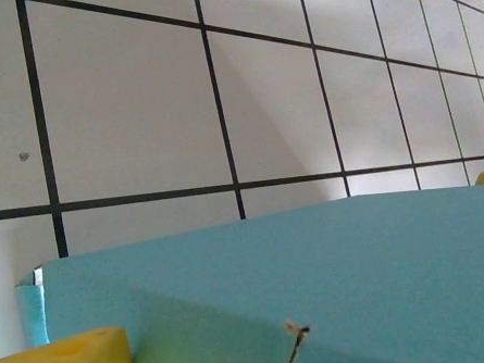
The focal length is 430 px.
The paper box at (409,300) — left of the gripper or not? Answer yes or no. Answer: No
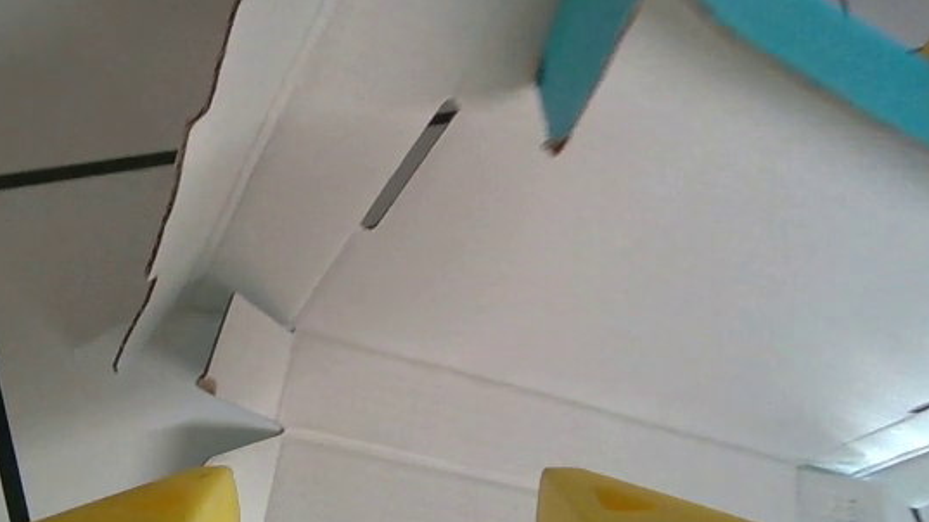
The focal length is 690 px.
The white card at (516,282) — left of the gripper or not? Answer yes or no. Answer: No
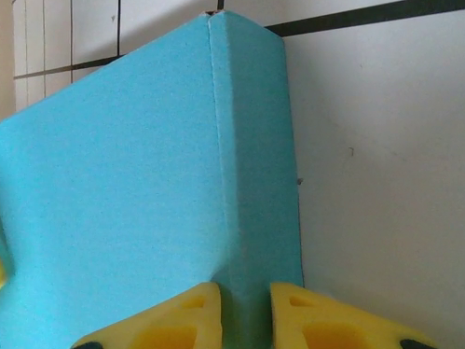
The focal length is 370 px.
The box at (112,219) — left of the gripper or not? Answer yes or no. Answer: Yes
